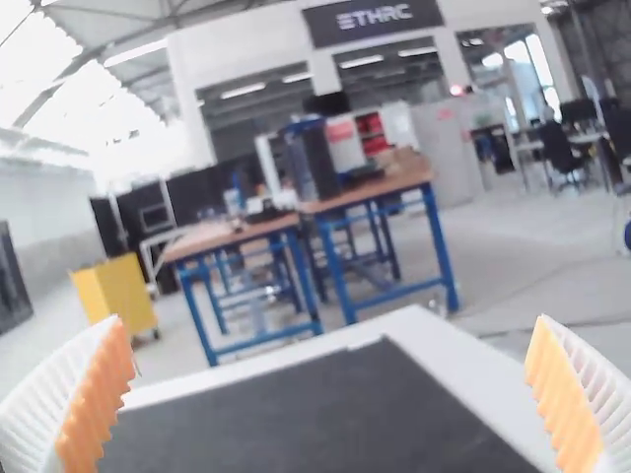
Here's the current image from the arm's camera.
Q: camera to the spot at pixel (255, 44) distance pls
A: 570.9 cm
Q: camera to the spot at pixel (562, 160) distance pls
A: 598.9 cm
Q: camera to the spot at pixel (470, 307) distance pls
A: 340.2 cm
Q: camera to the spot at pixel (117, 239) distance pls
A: 572.2 cm
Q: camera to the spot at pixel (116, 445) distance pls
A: 81.4 cm
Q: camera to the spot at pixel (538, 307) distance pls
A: 297.6 cm
